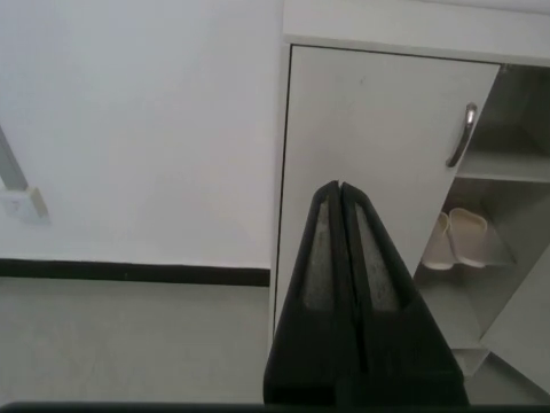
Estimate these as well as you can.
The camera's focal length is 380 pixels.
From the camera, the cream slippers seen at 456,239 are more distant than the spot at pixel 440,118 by 28.4 centimeters.
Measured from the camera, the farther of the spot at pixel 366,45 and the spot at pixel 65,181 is the spot at pixel 65,181.
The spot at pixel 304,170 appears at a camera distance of 45.0 centimeters.
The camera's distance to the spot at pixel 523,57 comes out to 36.6 centimeters.
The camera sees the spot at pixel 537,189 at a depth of 61.1 centimeters.
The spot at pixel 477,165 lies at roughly 56.2 centimeters from the camera.
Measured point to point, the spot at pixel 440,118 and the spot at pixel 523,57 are 9.9 centimeters apart.
